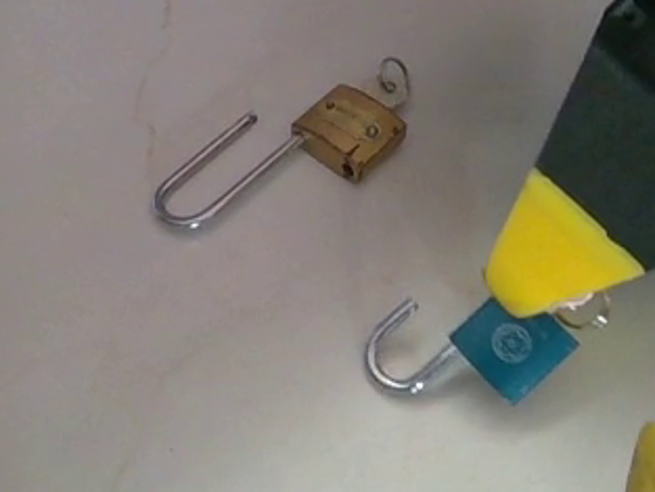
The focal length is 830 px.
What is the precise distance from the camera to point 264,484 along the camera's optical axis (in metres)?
0.221

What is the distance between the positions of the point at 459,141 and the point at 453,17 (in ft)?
0.204

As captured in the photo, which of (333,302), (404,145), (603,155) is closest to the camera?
(603,155)

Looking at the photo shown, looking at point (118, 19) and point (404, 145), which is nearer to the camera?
point (404, 145)

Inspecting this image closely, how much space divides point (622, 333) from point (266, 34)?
0.536 feet

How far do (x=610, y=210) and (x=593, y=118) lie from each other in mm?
22

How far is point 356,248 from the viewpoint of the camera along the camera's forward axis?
0.260 m

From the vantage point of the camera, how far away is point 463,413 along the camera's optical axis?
23.3cm

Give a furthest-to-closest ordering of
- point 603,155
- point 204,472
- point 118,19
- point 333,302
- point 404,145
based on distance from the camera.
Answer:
1. point 118,19
2. point 404,145
3. point 333,302
4. point 204,472
5. point 603,155

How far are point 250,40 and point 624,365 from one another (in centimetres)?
17.1

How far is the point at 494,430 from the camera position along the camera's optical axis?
23.1 centimetres

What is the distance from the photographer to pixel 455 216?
268 millimetres

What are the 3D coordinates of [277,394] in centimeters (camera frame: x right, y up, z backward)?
(-1.4, -4.1, -23.3)

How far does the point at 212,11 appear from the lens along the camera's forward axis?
0.314 m

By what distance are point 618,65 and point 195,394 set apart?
13.9cm

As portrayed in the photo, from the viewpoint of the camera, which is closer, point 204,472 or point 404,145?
point 204,472

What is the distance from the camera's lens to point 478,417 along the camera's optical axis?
0.765 ft

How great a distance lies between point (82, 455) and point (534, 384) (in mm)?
121

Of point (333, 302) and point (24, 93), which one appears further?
point (24, 93)

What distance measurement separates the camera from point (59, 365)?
234mm

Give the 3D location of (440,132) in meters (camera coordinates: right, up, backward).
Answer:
(0.039, 0.039, -0.285)

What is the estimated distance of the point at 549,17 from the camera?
12.56 inches

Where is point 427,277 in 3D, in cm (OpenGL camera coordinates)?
(3.0, -0.9, -25.5)
